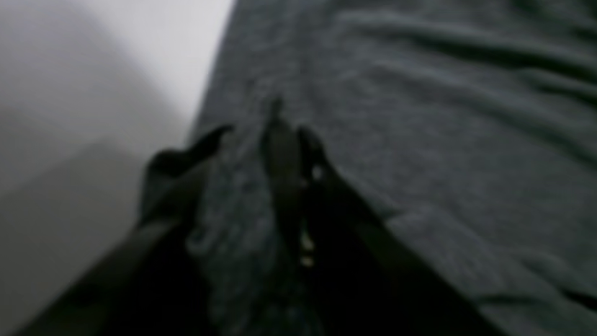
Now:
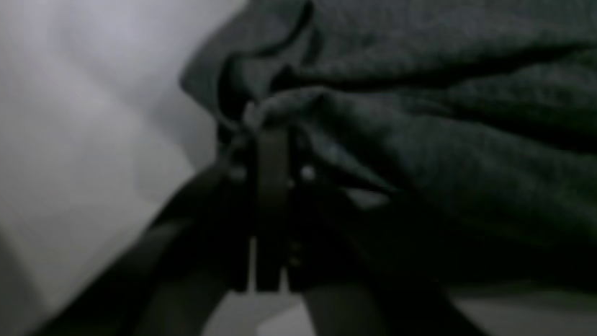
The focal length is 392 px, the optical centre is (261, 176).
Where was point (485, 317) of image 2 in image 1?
out of view
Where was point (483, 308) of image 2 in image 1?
out of view
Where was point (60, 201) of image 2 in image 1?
out of view
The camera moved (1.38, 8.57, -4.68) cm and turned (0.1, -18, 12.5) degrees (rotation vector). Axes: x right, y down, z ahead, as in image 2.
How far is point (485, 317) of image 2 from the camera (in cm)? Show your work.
Same point in image 1: out of view, so can't triangulate
Depth: about 18.0 cm
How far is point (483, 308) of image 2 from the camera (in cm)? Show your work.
Same point in image 1: out of view, so can't triangulate
Depth: about 18.1 cm
